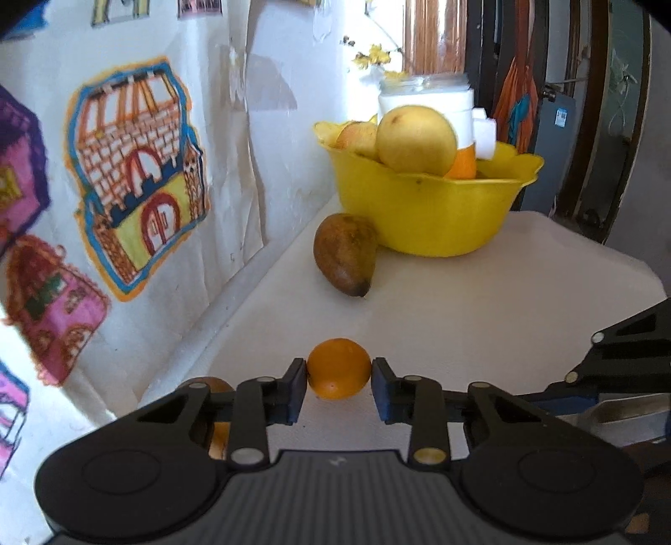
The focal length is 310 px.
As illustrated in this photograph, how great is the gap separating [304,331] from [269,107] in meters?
0.172

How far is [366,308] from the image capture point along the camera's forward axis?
23.1 cm

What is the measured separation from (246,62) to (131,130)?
106 millimetres

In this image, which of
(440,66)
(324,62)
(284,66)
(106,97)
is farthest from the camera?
(440,66)

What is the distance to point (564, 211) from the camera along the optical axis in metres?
1.768

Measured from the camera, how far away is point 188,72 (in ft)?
0.388

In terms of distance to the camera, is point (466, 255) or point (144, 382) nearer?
point (144, 382)

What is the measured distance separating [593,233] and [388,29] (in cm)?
212.1

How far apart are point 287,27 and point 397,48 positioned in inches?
4.82

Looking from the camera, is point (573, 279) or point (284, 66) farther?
point (573, 279)

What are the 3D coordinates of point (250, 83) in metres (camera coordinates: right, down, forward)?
(-0.061, -0.145, 0.176)

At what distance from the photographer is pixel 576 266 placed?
0.275 meters

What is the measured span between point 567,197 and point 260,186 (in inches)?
92.76

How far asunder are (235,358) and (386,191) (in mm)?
158

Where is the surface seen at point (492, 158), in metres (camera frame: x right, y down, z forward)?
(0.162, -0.139, 0.275)

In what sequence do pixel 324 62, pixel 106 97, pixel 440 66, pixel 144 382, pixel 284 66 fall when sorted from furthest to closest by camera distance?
1. pixel 440 66
2. pixel 324 62
3. pixel 284 66
4. pixel 144 382
5. pixel 106 97

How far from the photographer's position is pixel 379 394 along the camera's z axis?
121mm

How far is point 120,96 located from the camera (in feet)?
0.291

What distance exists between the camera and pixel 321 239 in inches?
9.18

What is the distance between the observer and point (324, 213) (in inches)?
12.75

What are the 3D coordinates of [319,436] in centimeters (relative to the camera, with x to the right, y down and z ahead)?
(-1.0, 8.0, 15.9)

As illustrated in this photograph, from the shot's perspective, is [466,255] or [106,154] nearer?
[106,154]

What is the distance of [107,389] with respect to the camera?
0.369 feet
